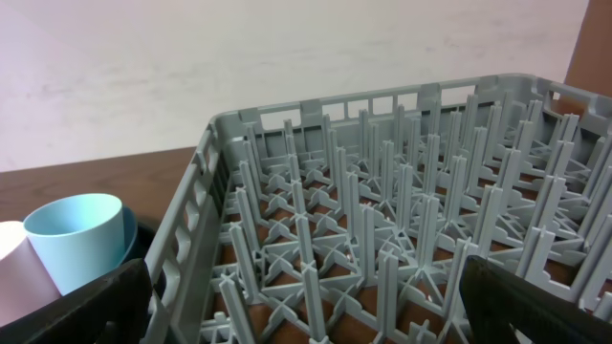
Q1. To get the light blue cup out of the picture by the shortest sideways route, do I slide it right or left?
a) left b) right
A1. a) left

Q2. Which way should the large grey plastic dishwasher rack at (427, 175) slide to reach the farther side edge of the photo, left or right?
a) left b) right
A2. a) left

Q3. To set a sponge in the opposite half of the image from the light blue cup, should the robot put it in the left or right half?
a) left b) right
A3. b) right

